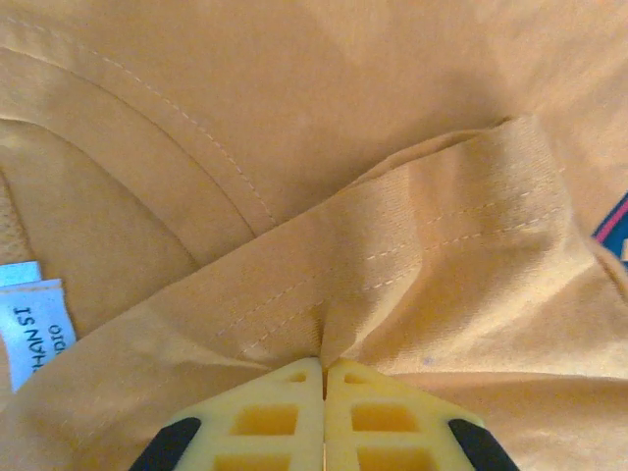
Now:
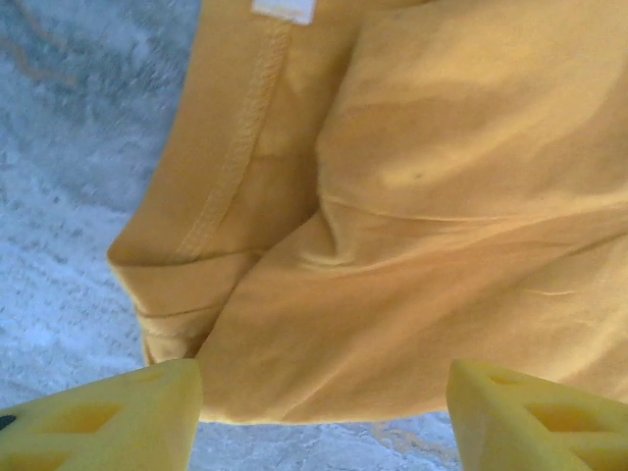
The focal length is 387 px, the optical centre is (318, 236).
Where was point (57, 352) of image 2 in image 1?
out of view
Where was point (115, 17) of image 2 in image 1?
out of view
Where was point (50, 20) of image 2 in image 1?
out of view
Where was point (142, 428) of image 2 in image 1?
on the gripper
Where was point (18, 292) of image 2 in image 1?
out of view
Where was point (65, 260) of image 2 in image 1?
out of view
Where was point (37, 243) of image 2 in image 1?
out of view
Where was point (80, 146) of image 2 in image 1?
out of view
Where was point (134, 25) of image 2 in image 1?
out of view
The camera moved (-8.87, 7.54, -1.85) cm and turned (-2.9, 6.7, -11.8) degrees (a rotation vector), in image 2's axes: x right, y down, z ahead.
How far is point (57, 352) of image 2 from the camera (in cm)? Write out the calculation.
Match in image 1: out of view, so can't triangulate
Depth ≈ 13.0 cm
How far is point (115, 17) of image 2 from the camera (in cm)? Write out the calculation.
Match in image 1: out of view, so can't triangulate
Depth ≈ 10.6 cm
